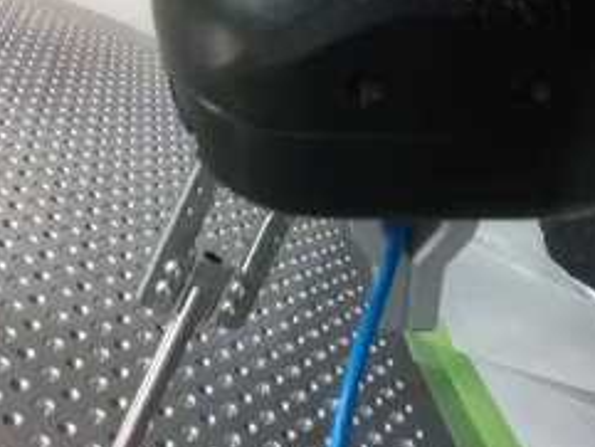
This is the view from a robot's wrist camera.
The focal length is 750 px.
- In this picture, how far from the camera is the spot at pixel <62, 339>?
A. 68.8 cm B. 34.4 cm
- B
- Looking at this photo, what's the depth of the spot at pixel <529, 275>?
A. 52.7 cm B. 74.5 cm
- B
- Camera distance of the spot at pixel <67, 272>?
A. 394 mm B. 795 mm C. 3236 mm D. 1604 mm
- A
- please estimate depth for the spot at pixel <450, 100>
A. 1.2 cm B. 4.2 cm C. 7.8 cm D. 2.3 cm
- C
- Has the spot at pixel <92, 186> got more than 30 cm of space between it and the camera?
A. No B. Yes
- B
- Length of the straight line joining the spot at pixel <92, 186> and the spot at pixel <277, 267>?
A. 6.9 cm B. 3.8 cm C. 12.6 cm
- C
